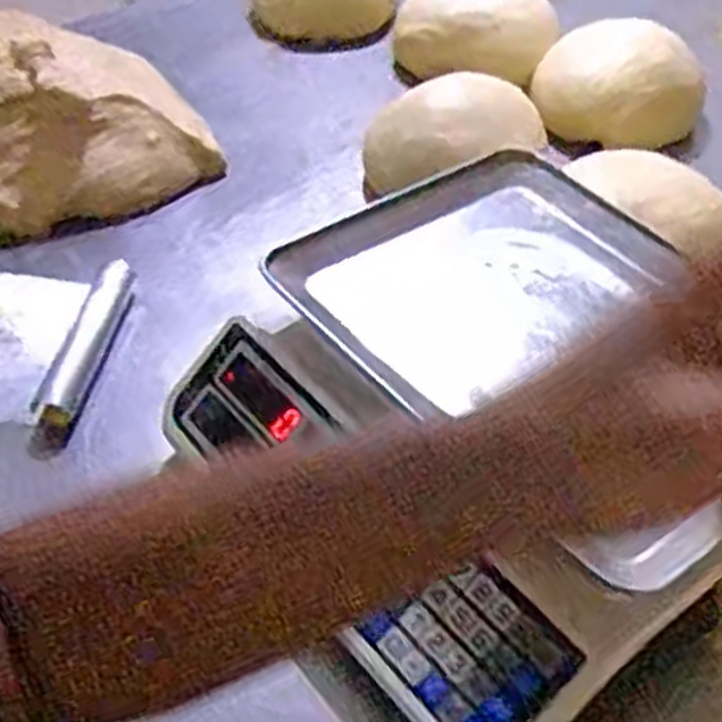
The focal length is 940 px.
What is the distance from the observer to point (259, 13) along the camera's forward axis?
3.444ft

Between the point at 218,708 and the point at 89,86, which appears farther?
the point at 89,86

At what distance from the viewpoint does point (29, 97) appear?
0.781 meters

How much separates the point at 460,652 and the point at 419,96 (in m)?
0.522

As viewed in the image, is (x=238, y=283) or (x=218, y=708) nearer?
(x=218, y=708)

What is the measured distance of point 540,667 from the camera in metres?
0.461

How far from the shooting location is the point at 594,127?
3.014 ft

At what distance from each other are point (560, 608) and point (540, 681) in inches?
1.52

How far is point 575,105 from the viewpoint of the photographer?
0.917 metres

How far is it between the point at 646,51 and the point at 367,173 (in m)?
0.299

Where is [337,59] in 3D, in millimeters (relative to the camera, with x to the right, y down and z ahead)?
(-22, -310, 1012)

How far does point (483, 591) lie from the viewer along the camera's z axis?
1.577 feet

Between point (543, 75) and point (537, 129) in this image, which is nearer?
point (537, 129)

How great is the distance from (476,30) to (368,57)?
0.115 m

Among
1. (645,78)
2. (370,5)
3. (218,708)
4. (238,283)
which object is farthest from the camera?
(370,5)

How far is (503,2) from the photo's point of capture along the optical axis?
953 mm

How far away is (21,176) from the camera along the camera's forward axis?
0.781m

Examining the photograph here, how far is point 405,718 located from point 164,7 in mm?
825

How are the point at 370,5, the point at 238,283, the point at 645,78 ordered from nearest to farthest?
the point at 238,283 < the point at 645,78 < the point at 370,5

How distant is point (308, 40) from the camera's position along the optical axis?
1.110 meters

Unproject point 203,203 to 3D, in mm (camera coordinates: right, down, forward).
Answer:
(-133, -133, 835)

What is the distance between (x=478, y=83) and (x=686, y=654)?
541 mm

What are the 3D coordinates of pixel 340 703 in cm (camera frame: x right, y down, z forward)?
(-1.0, 17.3, 46.2)
